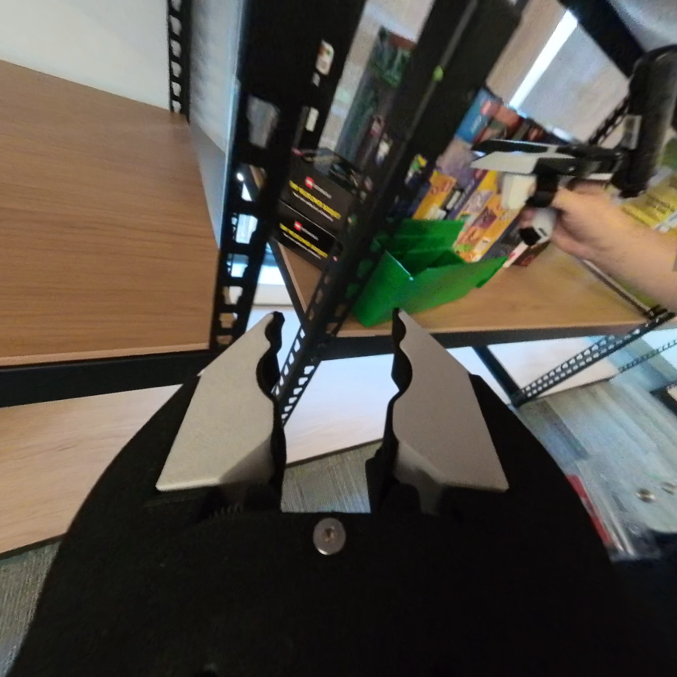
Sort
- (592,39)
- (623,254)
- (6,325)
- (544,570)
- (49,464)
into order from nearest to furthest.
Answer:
(544,570) < (6,325) < (623,254) < (49,464) < (592,39)

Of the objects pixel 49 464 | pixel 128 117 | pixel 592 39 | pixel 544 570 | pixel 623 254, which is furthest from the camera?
pixel 592 39

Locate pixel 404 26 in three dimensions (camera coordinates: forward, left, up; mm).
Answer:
(612, -142, 672)

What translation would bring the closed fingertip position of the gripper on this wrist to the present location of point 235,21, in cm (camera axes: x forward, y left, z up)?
(37.0, 18.9, 57.0)

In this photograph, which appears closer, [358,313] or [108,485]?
[108,485]

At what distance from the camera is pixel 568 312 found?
0.698 meters

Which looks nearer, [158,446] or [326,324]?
[158,446]

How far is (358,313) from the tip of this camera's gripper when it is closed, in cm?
22.5

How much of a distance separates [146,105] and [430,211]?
0.585m

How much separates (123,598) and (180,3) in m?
0.778

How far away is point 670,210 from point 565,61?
682 mm

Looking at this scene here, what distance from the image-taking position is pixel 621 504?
4.224ft

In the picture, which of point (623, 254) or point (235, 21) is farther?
point (235, 21)

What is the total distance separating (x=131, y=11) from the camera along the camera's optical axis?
474 millimetres

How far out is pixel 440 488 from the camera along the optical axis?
62mm

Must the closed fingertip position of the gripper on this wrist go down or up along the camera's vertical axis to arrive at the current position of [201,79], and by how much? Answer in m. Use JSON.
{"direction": "up", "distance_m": 0.503}

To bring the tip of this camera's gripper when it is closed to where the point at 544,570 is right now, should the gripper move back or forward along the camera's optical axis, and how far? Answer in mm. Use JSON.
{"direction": "back", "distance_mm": 104}

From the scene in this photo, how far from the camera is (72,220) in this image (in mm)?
302

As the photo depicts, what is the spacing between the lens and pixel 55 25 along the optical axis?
0.460 meters

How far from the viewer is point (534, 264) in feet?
2.798

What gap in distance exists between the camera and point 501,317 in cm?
54.4

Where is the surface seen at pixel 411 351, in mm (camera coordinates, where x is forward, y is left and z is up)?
(103, -26, -5)

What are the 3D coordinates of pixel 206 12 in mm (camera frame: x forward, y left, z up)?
(503, 235, 578)

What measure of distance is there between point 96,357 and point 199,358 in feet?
0.251

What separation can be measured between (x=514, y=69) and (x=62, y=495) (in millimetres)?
1482

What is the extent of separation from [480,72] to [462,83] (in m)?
0.011

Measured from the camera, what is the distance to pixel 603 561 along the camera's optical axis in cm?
5.0
